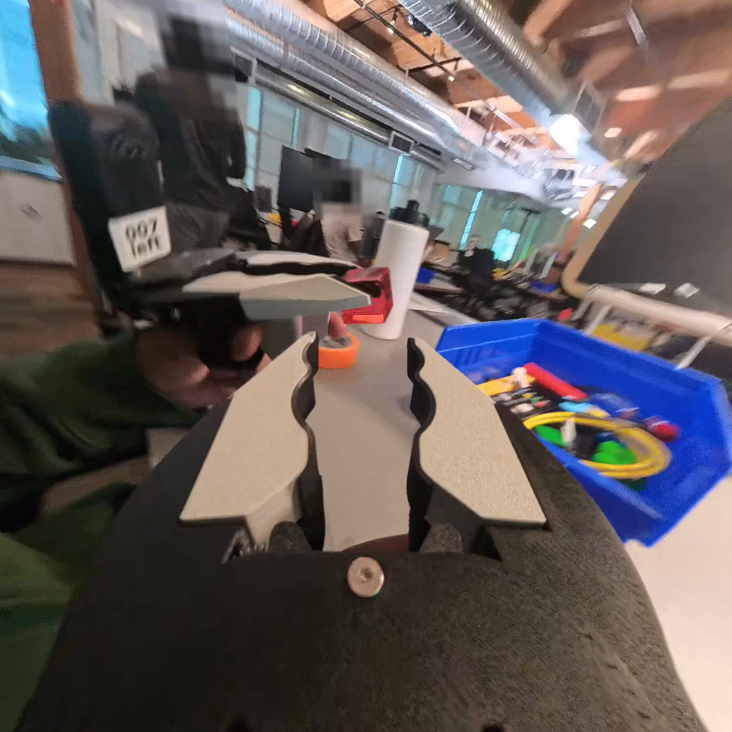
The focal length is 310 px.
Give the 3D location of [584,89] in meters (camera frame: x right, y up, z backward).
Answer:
(2.307, 2.928, -3.247)

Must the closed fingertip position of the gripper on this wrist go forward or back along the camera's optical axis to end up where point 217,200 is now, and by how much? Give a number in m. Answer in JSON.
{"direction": "forward", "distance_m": 0.805}

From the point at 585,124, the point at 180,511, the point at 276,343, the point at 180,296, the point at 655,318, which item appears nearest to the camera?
the point at 180,511

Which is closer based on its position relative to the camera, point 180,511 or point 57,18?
point 180,511

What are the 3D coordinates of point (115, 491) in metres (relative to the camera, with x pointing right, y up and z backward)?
(-0.213, -0.107, -0.261)

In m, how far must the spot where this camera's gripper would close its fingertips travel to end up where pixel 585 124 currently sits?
5.126

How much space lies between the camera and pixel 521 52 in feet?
9.083

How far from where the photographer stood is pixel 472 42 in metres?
2.590

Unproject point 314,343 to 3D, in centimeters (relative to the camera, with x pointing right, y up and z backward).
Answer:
(-2.1, 0.9, -12.7)

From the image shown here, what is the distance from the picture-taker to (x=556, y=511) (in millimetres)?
65

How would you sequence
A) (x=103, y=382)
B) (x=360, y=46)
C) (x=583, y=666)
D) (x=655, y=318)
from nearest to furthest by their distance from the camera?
(x=583, y=666)
(x=103, y=382)
(x=655, y=318)
(x=360, y=46)

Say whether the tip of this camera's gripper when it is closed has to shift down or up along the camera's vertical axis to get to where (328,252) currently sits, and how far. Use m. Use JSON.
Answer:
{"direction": "up", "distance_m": 0.849}

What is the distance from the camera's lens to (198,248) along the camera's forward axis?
91.2 centimetres

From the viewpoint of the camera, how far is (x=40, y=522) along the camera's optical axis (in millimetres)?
221

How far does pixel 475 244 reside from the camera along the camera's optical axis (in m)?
4.497

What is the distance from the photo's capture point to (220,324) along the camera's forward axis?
166 millimetres

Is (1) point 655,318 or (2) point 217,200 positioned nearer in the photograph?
(1) point 655,318

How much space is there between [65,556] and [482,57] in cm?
404.6

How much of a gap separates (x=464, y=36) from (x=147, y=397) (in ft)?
12.182

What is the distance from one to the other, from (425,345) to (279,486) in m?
0.080

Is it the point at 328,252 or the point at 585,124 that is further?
the point at 585,124

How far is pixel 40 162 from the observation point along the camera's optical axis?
3.005m

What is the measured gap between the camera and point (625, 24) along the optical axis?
3.093 m

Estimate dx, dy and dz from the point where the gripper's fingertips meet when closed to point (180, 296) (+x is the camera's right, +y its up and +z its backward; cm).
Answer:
(-9.3, 2.1, -0.3)

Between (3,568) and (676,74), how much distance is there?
5569mm

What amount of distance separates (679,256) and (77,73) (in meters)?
3.155

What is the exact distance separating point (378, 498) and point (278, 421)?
166 mm
